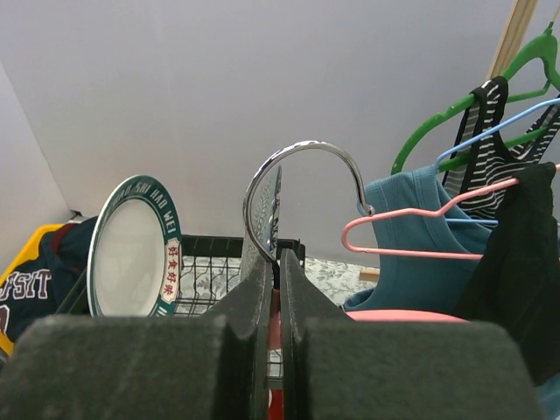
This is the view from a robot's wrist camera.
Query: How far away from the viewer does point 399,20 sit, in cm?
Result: About 54.1 centimeters.
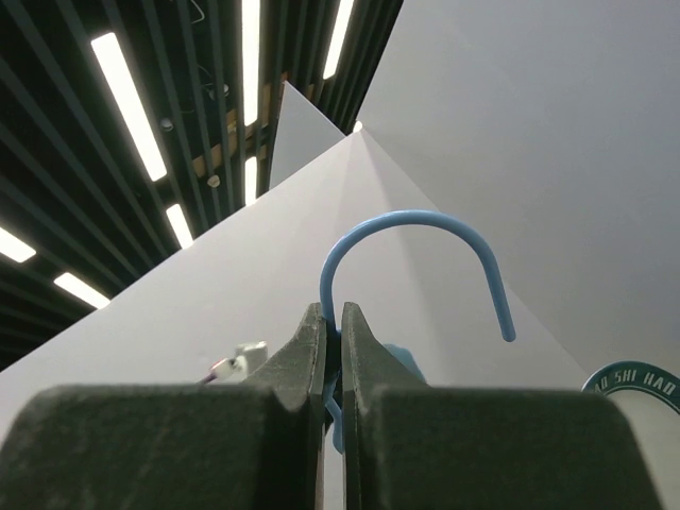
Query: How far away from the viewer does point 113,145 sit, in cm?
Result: About 227.7 centimeters.
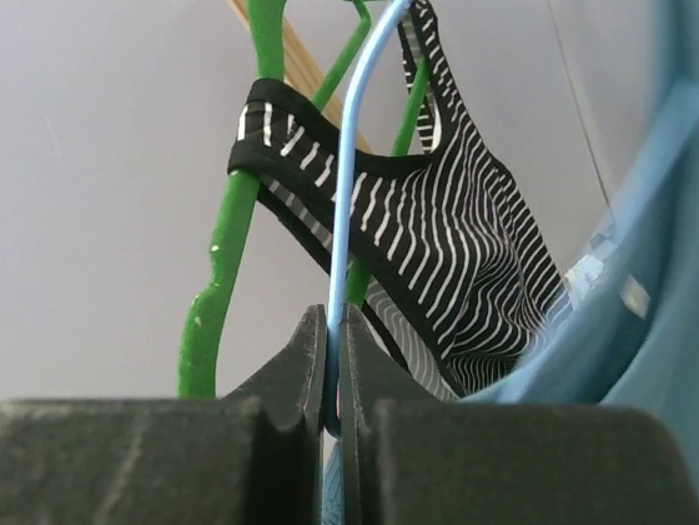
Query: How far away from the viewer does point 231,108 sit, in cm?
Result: About 41.7 centimeters.
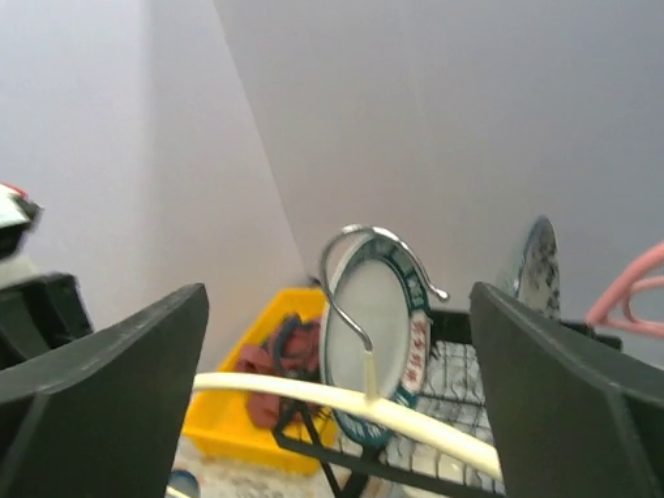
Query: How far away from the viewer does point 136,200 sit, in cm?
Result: About 88.4 centimeters.
